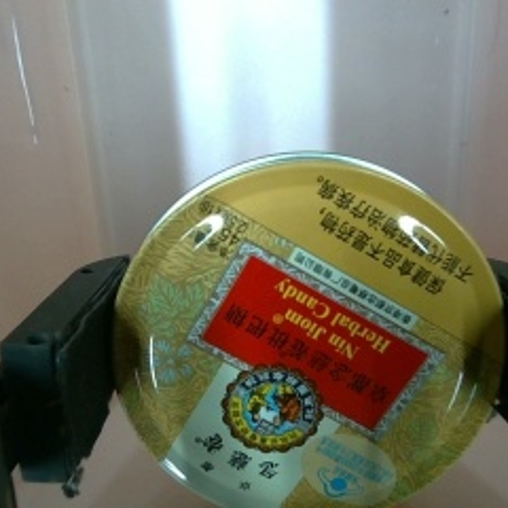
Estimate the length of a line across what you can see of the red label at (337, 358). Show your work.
True size ~ 3.0 cm
Endpoints: (226, 296), (398, 392)
Size in the image = sqrt((398 - 226)**2 + (392 - 296)**2) = 197 px
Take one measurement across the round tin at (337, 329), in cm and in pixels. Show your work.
True size ~ 6.0 cm
Endpoints: (117, 329), (502, 329)
Size in the image = 502 - 117 = 385 px
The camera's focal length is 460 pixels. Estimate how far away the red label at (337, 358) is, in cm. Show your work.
Depth = focal length * true size / size in the image = 460 * 3.0 / 197 = 7.0 cm
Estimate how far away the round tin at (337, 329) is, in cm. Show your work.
Depth = focal length * true size / size in the image = 460 * 6.0 / 385 = 7.2 cm
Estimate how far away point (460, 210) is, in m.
0.181
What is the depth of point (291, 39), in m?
0.165
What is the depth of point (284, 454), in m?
0.074
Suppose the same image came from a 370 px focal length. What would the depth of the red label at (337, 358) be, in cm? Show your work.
Depth = focal length * true size / size in the image = 370 * 3.0 / 197 = 5.6 cm
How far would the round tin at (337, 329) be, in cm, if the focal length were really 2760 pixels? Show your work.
Depth = focal length * true size / size in the image = 2760 * 6.0 / 385 = 43.0 cm
